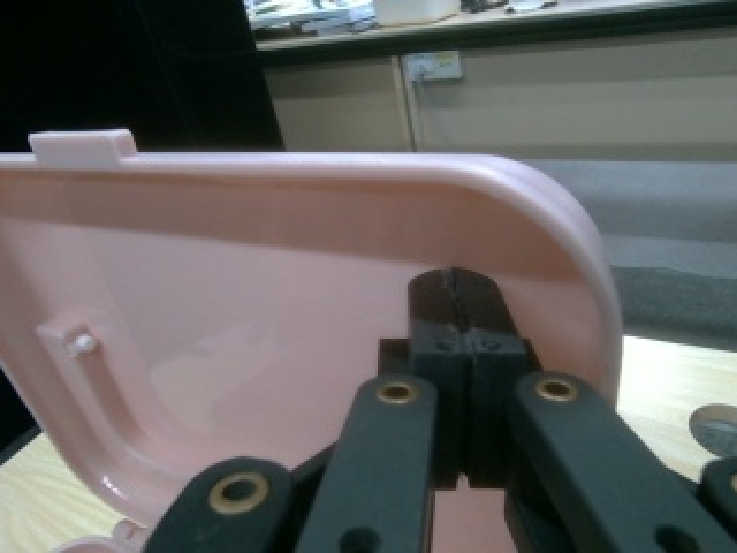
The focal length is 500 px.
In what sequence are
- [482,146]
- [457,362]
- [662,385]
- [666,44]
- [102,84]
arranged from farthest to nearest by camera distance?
[482,146] → [666,44] → [102,84] → [662,385] → [457,362]

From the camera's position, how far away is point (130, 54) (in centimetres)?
108.1

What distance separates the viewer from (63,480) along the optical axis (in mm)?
426

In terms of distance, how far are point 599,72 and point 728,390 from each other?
46.27 inches

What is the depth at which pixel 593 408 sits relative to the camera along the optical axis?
0.06 m

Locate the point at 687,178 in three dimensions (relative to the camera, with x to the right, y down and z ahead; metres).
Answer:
(1.225, -0.376, 1.833)

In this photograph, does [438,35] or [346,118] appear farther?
[346,118]

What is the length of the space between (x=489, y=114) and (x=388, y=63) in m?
0.35

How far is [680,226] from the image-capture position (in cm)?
158.5

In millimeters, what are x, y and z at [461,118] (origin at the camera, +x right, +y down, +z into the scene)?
(298, -500, 1569)

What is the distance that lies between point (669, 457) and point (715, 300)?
47.75 inches

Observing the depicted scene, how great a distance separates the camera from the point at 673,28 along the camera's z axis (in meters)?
1.06

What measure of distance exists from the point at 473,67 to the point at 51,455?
139.1 centimetres

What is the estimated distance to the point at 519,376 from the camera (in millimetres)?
74

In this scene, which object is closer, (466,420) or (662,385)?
(466,420)

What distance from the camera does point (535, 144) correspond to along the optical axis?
4.910 feet

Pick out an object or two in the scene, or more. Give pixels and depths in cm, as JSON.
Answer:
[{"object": "round grey disc", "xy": [731, 434], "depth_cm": 33.0}]

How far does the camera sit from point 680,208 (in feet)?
5.50
